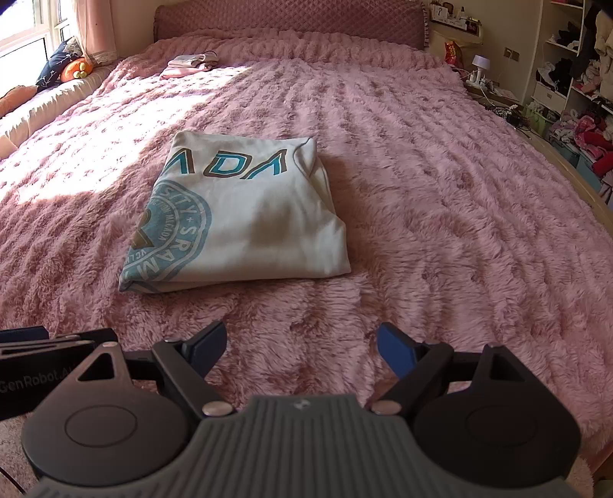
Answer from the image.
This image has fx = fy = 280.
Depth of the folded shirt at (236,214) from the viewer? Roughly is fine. 0.32 m
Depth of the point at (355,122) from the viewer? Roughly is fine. 0.60 m
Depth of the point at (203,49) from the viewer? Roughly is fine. 1.36 m
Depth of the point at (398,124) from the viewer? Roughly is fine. 0.59 m
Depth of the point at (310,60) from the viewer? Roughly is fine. 1.33 m
